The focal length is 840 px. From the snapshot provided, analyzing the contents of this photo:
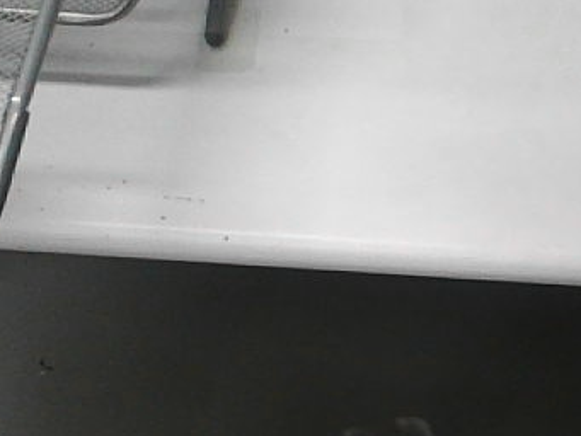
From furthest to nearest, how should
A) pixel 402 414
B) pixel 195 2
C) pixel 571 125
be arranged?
pixel 402 414, pixel 195 2, pixel 571 125

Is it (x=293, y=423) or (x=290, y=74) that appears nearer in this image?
(x=290, y=74)

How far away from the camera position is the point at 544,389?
1.112 metres

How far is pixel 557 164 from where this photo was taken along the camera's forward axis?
398 millimetres

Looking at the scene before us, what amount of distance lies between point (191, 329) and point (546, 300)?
0.510 m

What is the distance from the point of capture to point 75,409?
121.1 centimetres

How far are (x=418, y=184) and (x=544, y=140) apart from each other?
0.067 metres

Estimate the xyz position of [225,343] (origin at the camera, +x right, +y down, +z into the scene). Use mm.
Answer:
(-93, 181, 1216)

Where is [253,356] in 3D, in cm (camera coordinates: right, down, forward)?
(-5.3, 19.8, 120.1)

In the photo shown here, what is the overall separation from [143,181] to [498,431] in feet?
2.692

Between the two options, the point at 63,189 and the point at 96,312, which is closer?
the point at 63,189

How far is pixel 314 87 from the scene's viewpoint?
1.434ft

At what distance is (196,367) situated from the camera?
47.58 inches

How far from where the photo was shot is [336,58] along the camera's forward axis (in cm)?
44.4

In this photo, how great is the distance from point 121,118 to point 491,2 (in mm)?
203

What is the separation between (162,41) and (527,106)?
19.5 centimetres

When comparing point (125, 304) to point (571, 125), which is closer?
point (571, 125)

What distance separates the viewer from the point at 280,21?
45.9cm

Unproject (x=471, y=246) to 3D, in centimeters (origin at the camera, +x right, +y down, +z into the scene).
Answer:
(8.4, 1.3, 38.5)

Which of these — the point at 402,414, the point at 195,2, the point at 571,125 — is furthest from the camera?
the point at 402,414

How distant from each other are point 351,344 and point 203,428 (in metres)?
0.235

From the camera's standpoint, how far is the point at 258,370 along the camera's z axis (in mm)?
1191

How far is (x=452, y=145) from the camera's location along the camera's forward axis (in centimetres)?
41.1
